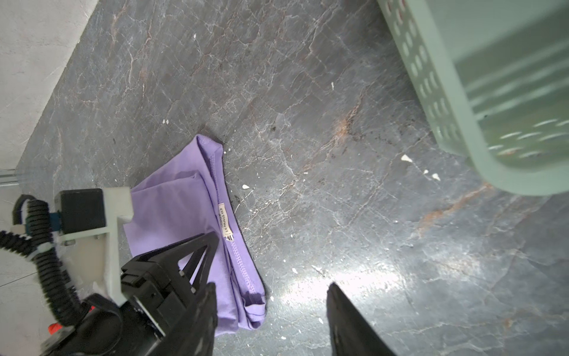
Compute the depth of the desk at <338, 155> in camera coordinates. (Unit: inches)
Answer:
approximately 7.3 inches
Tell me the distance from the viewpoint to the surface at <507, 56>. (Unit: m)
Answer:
approximately 0.130 metres
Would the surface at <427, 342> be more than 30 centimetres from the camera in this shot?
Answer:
no
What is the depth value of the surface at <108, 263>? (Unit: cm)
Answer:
approximately 15.9 centimetres
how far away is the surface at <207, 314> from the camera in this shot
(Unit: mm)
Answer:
approximately 80 millimetres
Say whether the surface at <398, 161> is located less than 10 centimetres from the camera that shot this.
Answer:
no
